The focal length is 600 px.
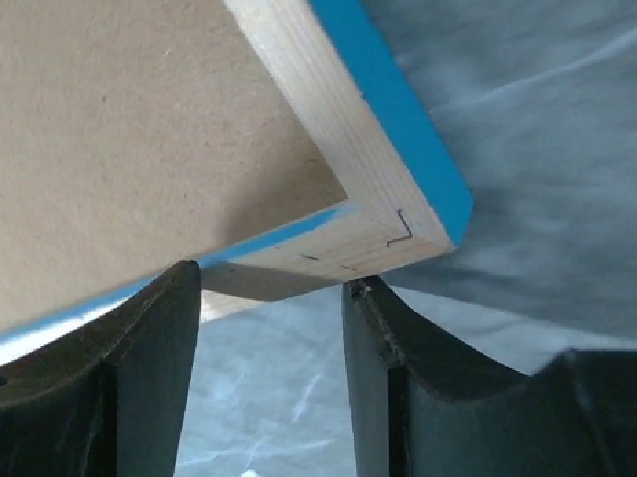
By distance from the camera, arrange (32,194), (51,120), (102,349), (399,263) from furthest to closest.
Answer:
(32,194), (51,120), (399,263), (102,349)

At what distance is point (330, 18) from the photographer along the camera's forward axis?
10.7 centimetres

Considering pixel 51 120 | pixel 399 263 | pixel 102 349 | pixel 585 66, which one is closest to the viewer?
pixel 102 349

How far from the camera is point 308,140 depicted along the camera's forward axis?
13.0 centimetres

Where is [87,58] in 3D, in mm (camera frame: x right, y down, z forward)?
(-57, -45, 143)

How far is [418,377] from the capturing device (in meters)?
0.075

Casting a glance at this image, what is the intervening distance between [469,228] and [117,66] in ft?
0.302

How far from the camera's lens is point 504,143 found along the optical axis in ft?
0.401

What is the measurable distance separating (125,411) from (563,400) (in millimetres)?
64

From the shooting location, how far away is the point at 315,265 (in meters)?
0.140

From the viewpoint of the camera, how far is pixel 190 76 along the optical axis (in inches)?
5.26

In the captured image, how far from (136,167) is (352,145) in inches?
2.69

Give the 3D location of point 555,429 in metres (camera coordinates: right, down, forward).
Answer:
(0.014, 0.012, 0.037)

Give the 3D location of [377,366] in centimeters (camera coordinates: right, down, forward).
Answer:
(0.8, 1.8, 8.7)

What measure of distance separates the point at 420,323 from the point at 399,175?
3.0cm

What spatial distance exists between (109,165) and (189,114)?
0.035 metres

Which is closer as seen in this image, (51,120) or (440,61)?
(440,61)

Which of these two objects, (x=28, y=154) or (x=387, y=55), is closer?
(x=387, y=55)

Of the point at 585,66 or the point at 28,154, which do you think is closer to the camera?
the point at 585,66

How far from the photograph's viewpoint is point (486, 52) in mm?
113

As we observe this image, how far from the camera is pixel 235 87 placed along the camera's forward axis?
13.0cm

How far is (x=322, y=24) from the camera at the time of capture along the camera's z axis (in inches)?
4.15
